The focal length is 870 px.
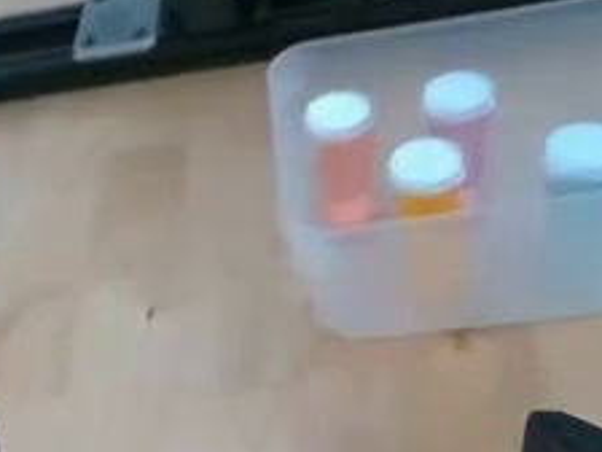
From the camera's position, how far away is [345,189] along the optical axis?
1.224 ft

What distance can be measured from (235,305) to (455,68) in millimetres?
141

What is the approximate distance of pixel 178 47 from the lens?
507 mm

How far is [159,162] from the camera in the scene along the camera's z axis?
1.495 feet

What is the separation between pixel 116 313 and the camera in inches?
14.84

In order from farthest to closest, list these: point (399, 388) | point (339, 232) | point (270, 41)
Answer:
point (270, 41)
point (399, 388)
point (339, 232)

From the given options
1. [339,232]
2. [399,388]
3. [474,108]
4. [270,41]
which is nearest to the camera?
[339,232]

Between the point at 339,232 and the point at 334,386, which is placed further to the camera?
the point at 334,386

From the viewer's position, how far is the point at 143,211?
0.427 m

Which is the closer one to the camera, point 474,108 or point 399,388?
point 399,388

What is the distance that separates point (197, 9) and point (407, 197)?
23.5 centimetres

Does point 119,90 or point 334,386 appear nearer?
point 334,386

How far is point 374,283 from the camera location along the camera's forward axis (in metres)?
0.326

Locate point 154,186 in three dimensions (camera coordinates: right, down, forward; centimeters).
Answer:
(-7.5, -2.0, 44.1)

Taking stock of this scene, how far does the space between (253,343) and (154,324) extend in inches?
1.82

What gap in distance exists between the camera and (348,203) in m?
0.378

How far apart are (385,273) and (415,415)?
0.174 feet

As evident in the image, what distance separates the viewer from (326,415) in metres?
0.325

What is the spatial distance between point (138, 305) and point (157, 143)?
12.0 centimetres

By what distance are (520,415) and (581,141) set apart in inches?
3.94

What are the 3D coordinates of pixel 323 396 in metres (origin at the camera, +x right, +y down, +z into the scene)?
(0.008, 0.065, 0.331)

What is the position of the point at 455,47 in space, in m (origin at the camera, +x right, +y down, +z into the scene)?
(0.065, -0.076, 0.394)

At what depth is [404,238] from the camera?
30.9cm
